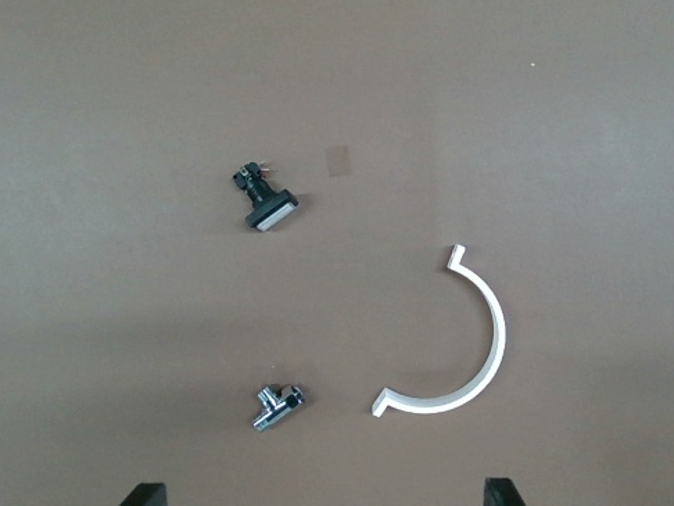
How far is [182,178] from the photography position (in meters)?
0.56

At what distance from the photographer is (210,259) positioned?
1.842 ft

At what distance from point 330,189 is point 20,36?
0.34m

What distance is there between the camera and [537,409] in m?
0.55

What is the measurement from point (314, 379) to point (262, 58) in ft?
1.08

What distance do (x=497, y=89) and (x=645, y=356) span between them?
316 millimetres

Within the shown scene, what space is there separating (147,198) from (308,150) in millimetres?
172

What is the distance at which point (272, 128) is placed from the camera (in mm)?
552

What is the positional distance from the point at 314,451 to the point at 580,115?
1.445 ft

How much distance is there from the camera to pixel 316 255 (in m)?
0.56

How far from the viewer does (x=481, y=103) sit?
0.54m

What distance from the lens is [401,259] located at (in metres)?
0.55

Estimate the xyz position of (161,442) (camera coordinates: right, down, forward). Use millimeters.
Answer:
(-189, 205, 572)

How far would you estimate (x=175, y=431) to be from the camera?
1.872ft

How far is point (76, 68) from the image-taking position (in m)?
0.56

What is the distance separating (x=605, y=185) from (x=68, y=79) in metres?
0.55

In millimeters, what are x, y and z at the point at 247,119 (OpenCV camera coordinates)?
(-89, -133, 553)

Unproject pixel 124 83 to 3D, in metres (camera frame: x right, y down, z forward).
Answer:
(-0.213, -0.169, 0.560)
